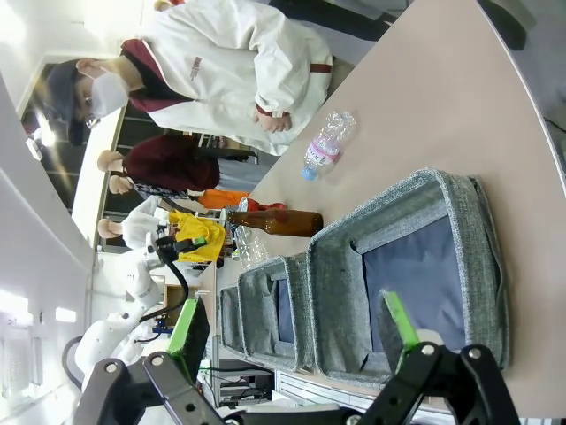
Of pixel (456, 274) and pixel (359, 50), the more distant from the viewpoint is pixel (359, 50).
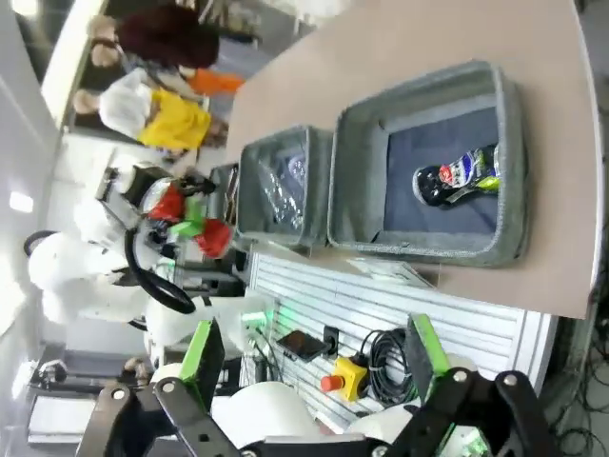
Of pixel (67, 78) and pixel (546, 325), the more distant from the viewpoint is pixel (67, 78).
